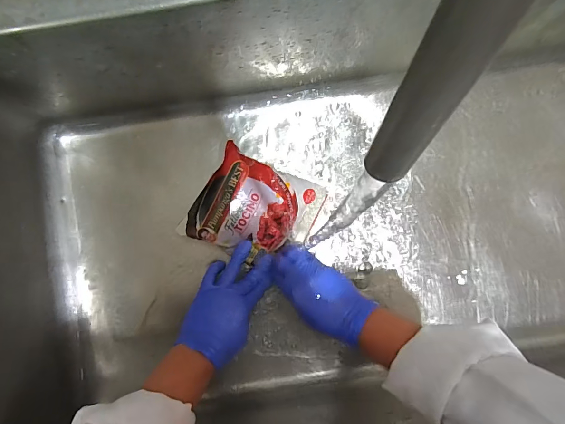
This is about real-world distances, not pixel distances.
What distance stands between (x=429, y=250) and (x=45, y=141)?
55.1cm

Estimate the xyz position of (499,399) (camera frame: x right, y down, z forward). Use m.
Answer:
(0.161, 0.141, 0.271)

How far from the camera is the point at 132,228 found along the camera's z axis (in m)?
0.45

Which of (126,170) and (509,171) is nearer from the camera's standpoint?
(126,170)

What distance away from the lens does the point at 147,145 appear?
0.46 metres

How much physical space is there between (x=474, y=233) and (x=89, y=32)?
1.704 feet

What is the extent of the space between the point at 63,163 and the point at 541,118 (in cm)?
67.3

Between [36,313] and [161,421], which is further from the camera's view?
[36,313]

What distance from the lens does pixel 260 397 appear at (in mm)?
478

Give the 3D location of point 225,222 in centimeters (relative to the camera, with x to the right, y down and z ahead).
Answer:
(-7.7, 1.3, 43.0)

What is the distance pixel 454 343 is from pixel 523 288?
269mm

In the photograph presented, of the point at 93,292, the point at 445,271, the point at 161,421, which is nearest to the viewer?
the point at 161,421

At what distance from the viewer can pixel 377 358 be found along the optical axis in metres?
0.36

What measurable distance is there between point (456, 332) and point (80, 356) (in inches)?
17.82

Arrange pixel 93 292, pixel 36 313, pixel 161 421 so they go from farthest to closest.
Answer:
1. pixel 93 292
2. pixel 36 313
3. pixel 161 421

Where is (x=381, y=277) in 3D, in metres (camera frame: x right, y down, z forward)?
(0.135, 0.091, 0.485)

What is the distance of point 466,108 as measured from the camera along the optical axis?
50.0 centimetres

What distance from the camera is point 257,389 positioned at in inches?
18.59

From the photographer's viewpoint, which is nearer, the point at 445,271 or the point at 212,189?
the point at 212,189

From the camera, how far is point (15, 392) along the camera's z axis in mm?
330

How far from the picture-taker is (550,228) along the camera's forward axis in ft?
1.67

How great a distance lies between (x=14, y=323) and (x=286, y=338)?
326 mm

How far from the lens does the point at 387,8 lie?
1.038 feet
